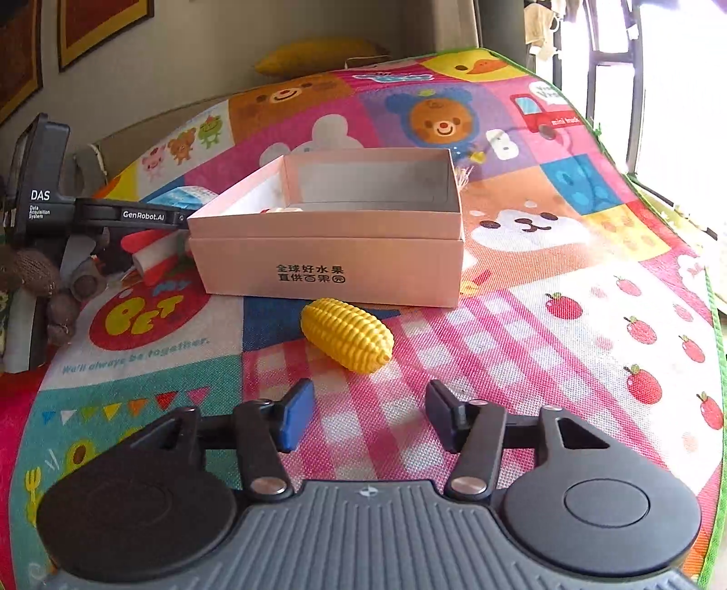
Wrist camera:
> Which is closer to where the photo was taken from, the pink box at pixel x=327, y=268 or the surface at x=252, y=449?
For the pink box at pixel x=327, y=268 versus the surface at x=252, y=449, closer to the camera is the surface at x=252, y=449.
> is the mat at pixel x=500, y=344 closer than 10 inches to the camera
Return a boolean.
true
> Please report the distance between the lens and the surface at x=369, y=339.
The surface at x=369, y=339 has a depth from the camera of 172 millimeters.
